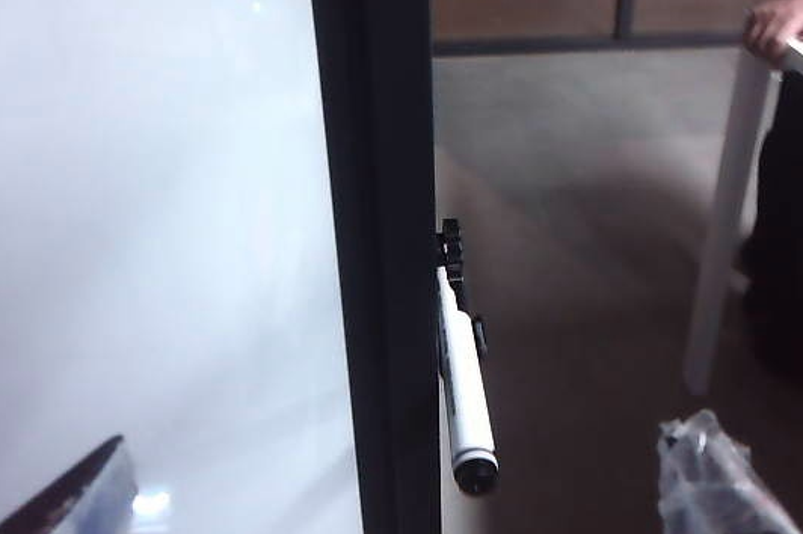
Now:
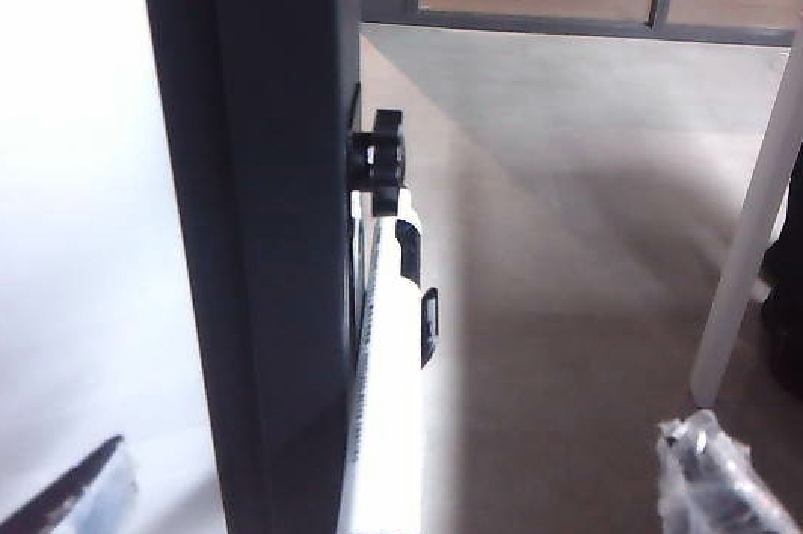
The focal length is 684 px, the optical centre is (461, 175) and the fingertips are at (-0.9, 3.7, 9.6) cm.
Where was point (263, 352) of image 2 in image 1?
[392, 363]
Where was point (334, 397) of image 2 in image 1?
[432, 387]
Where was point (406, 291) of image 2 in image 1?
[463, 319]
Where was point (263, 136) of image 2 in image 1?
[397, 248]
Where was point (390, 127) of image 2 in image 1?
[453, 231]
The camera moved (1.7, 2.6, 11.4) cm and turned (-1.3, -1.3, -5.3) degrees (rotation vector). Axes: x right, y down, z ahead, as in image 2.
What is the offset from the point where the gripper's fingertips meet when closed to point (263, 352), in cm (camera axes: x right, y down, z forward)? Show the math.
Same point in image 1: (392, 363)
Lens distortion: small
Corrected for the turn = (392, 363) rotated by (1.3, 1.3, 5.3) degrees = (392, 340)
Shift in x = 392 - 263 = 129 px
Pixels from centre = 392 - 461 = -69 px
Depth = (focal length × move right - pixels from centre × move ahead) / shift = (684 × 1.7 - (-69) × 11.4) / 129 = (1162.8 - (-786.6)) / 129 = 1949.4 / 129 = 15.1 cm
Right of the camera = (x - centre x) × depth / focal length = (263 - 461) × 15.1 / 684 = -4.4 cm
Down from the camera = (y - centre y) × depth / focal length = (352 - 175) × 15.1 / 684 = 3.9 cm
From the fingertips = (right, down, depth) - fingertips = (-4.4, 3.9, 15.1) - (-0.9, 3.7, 9.6) = (-3.5, 0.2, 5.5) cm
Between the fingers? no
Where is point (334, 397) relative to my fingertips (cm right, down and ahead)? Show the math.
Same point in image 1: (432, 387)
Lens distortion: small
Corrected for the turn = (432, 387) rotated by (1.3, 1.3, 5.3) degrees = (429, 367)
Shift in x = 429 - 334 = 95 px
Pixels from centre = 429 - 461 = -32 px
Depth = (focal length × move right - pixels from centre × move ahead) / shift = (684 × 1.7 - (-32) × 11.4) / 95 = (1162.8 - (-364.8)) / 95 = 1527.6 / 95 = 16.1 cm
Right of the camera = (x - centre x) × depth / focal length = (334 - 461) × 16.1 / 684 = -3.0 cm
Down from the camera = (y - centre y) × depth / focal length = (397 - 175) × 16.1 / 684 = 5.2 cm
From the fingertips = (right, down, depth) - fingertips = (-3.0, 5.2, 16.1) - (-0.9, 3.7, 9.6) = (-2.1, 1.5, 6.5) cm
Between the fingers? no
